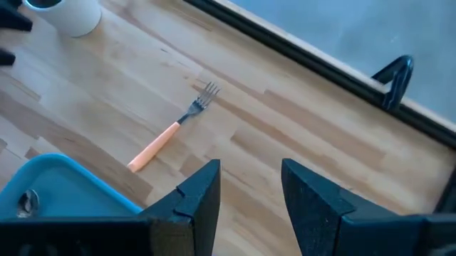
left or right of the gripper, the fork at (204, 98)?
Left.
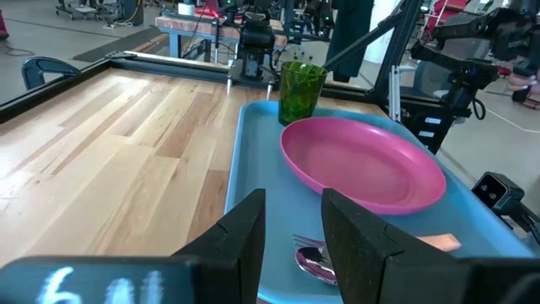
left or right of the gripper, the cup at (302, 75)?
Right.
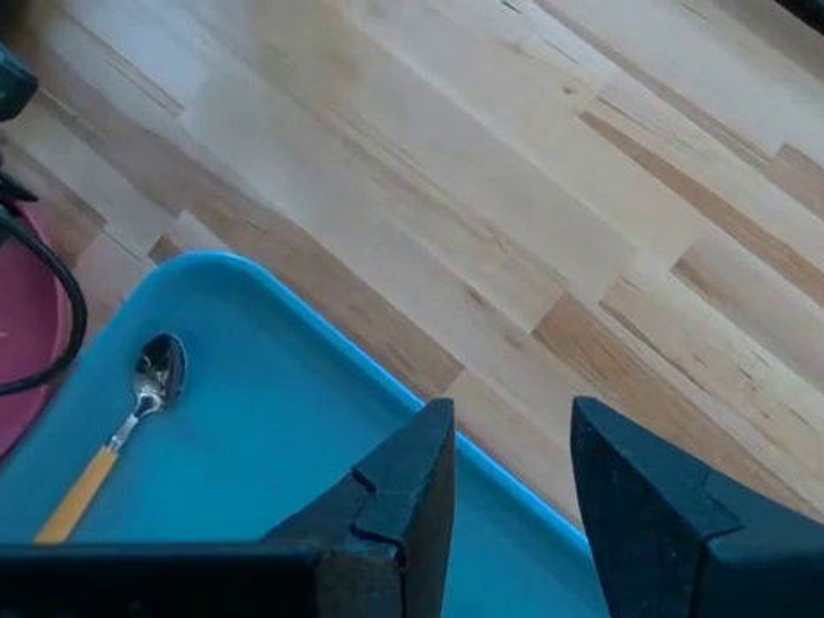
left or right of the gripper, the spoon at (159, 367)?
Left.
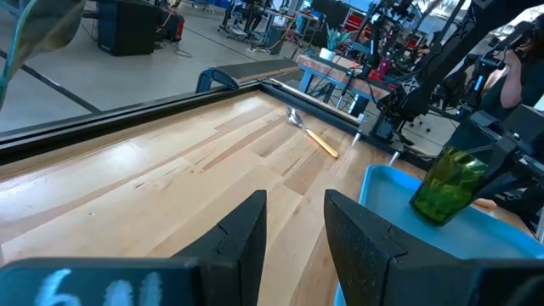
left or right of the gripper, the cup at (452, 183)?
Right.
